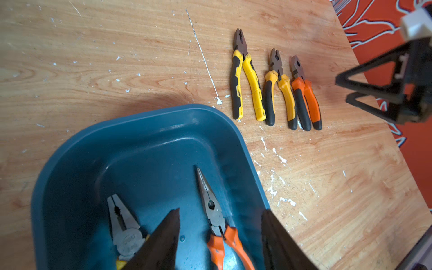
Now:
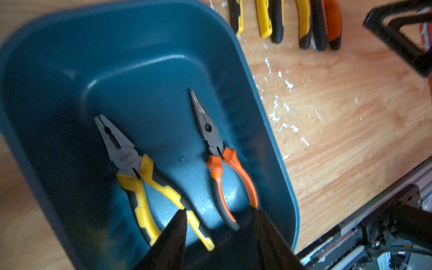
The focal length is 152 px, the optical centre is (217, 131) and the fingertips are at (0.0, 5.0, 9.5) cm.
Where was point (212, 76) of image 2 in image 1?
[216, 155]
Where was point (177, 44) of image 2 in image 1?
[189, 129]
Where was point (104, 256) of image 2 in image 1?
out of view
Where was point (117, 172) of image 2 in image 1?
[117, 258]
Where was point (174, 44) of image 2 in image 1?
[187, 129]
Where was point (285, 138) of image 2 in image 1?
[284, 213]
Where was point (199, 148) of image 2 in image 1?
[201, 226]
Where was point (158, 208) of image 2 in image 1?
out of view
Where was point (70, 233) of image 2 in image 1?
out of view
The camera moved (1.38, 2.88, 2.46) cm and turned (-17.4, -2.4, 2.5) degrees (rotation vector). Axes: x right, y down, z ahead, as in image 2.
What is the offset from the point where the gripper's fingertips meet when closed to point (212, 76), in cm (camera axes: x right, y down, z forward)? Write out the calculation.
Same point in image 1: (216, 155)
Lens distortion: small, but non-square pixels can throw off triangulation
Depth ~ 18.5 cm
Right of the camera ~ -0.6 cm
Down from the camera ~ -6.2 cm
Offset = (right, down, depth) - fingertips = (-0.6, -6.2, 18.5) - (0.0, 5.0, 9.5) = (-0.6, -11.2, 9.0) cm
Is that point where the fingertips would close? no
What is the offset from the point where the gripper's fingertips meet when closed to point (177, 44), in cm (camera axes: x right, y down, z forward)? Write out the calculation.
Same point in image 1: (189, 129)
Lens distortion: small, but non-square pixels can throw off triangulation
Depth ~ 16.2 cm
Right of the camera ~ -4.3 cm
Down from the camera ~ -8.7 cm
Offset = (right, down, depth) - fingertips = (-4.3, -8.7, 16.2) - (0.0, 5.0, 9.5) = (-4.3, -13.7, 6.7) cm
Is that point where the fingertips would close? no
